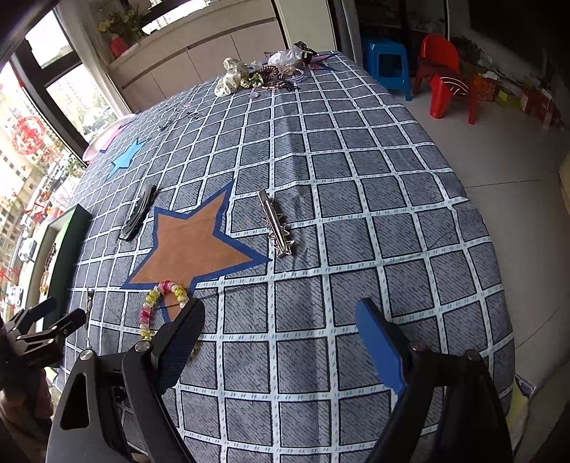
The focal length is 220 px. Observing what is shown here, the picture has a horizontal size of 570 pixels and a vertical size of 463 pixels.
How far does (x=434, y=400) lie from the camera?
3.44 inches

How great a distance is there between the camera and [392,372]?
0.212 feet

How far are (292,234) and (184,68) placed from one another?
1.488 meters

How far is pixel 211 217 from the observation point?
19.8 centimetres

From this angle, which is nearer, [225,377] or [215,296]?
[225,377]

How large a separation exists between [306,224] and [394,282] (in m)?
0.081

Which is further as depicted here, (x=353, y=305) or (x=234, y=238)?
(x=234, y=238)

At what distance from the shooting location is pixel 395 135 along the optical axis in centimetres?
20.1

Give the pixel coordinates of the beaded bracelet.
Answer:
(157,303)

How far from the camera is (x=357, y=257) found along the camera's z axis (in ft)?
0.486

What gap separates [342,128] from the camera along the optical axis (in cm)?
22.4

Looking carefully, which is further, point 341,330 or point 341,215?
point 341,215

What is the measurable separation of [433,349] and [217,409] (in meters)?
0.154

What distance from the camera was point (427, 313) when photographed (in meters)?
0.118

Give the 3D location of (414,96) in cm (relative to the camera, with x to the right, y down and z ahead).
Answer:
(98.9, -107.4, 110.1)

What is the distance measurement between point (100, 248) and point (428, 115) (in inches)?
65.18

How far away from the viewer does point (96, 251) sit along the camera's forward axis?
0.770ft

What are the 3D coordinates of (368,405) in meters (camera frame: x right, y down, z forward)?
(0.056, 0.102, 0.101)
